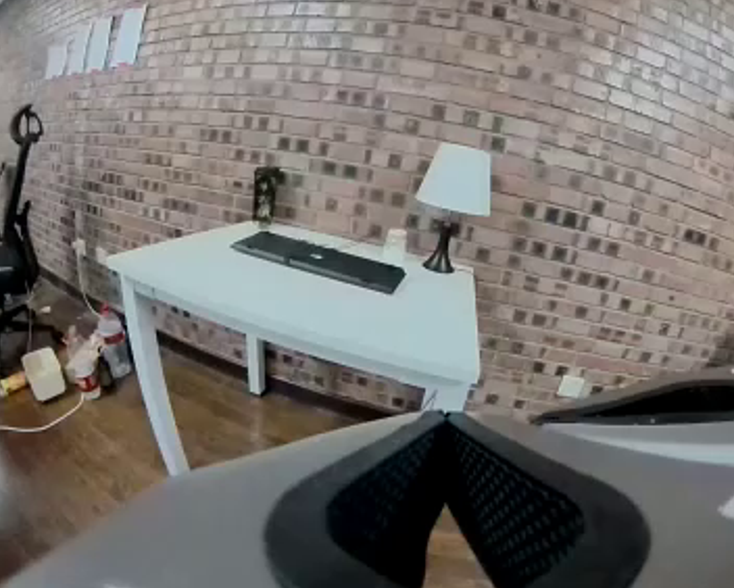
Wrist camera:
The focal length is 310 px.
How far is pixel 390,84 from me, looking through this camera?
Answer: The depth is 0.879 metres.
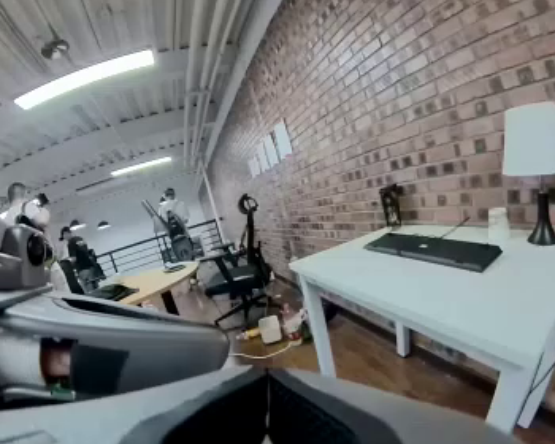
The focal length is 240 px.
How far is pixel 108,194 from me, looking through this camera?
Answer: The depth is 3.848 metres.
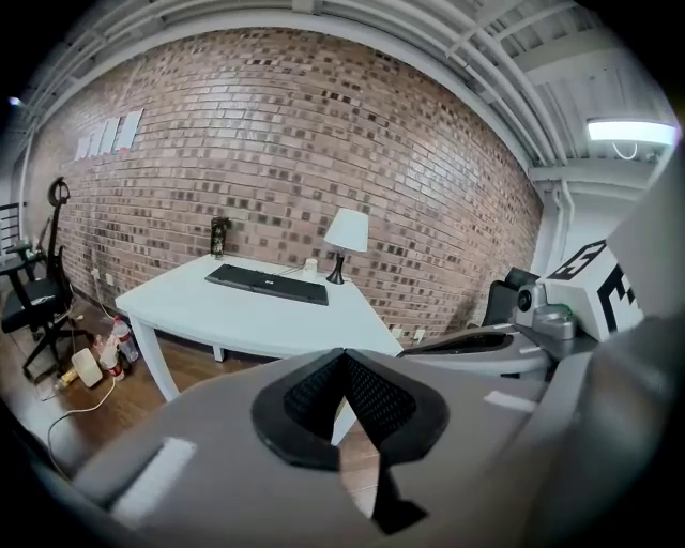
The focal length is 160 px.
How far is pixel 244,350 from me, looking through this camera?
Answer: The depth is 0.308 metres.
